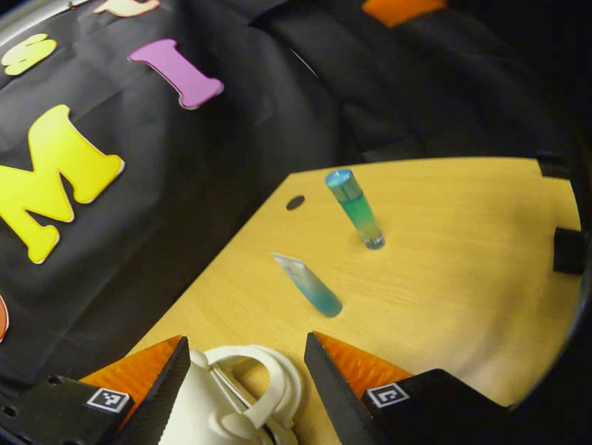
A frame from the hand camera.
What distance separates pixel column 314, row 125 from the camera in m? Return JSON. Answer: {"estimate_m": 0.65}
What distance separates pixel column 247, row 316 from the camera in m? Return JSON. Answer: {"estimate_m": 0.30}
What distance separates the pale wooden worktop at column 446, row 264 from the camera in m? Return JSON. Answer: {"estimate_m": 0.21}
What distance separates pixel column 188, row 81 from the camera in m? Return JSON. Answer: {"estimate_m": 0.46}
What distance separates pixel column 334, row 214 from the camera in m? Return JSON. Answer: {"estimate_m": 0.39}
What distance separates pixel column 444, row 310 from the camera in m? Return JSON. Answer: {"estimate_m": 0.18}
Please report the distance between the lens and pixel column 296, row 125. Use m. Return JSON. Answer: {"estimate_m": 0.63}
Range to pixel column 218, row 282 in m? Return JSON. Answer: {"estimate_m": 0.41}
